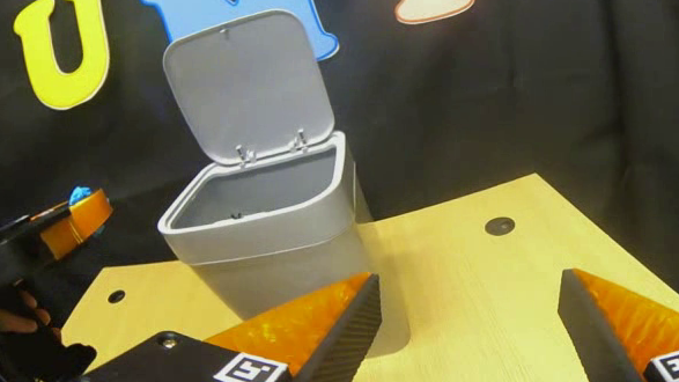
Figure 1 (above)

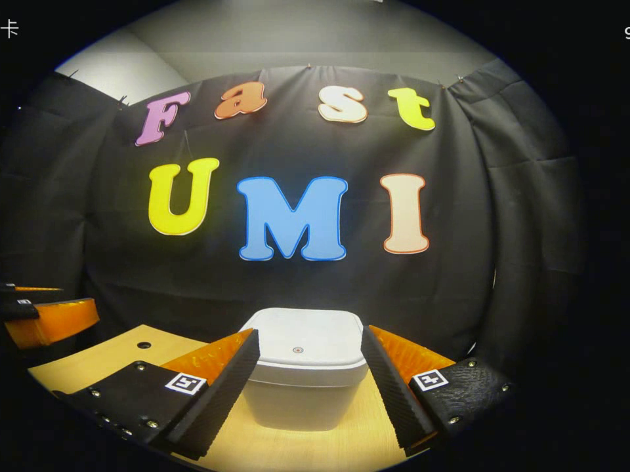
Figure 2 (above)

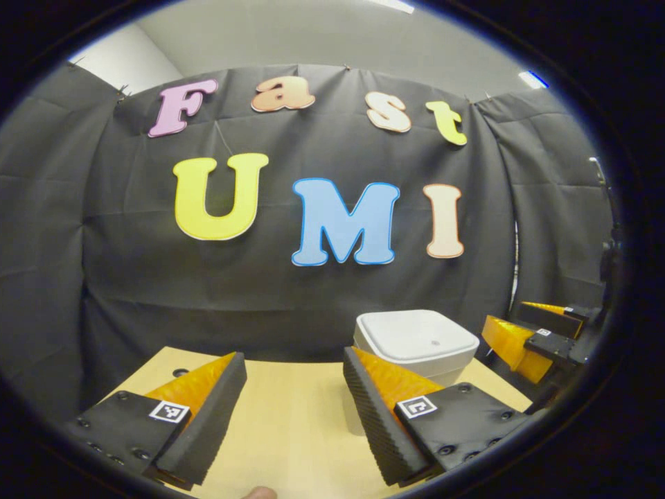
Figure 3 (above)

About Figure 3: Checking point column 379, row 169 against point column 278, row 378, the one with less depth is point column 278, row 378.
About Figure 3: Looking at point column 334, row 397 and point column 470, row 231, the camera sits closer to point column 334, row 397.
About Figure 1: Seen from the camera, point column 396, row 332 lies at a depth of 17.9 in.
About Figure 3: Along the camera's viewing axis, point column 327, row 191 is 28.1 in out.
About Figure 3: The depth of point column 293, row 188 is 27.6 in.
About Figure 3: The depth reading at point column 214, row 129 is 25.5 in.
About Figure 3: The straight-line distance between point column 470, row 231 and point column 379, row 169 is 18.2 in.
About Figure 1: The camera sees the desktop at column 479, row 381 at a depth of 15.0 in.
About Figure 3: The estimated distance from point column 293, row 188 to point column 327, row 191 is 4.4 in.
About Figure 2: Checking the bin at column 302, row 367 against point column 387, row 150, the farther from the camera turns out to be point column 387, row 150.
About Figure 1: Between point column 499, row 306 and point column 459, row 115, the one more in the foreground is point column 499, row 306.
